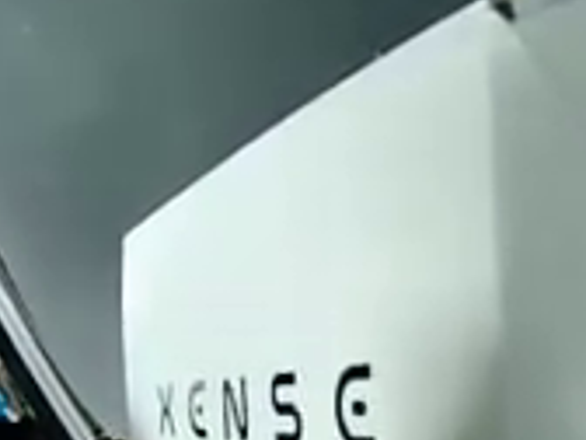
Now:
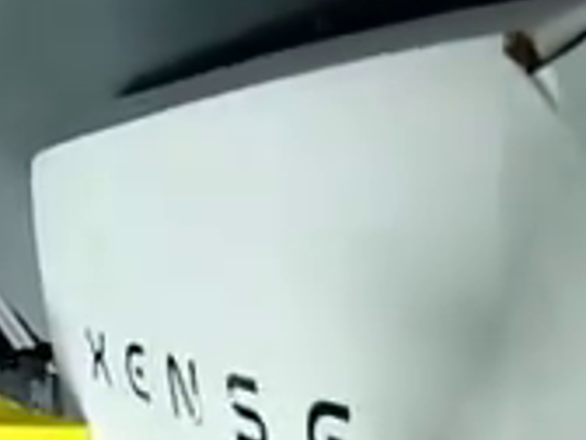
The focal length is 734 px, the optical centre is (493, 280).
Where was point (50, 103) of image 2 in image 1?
[133, 190]
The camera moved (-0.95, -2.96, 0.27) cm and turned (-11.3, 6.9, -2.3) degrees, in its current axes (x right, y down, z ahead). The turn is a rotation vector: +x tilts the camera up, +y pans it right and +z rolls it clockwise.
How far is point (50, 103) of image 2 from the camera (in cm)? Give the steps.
Match in image 1: (133, 190)
Lens distortion: too large to triangulate
Depth by eye ≈ 26.1 cm
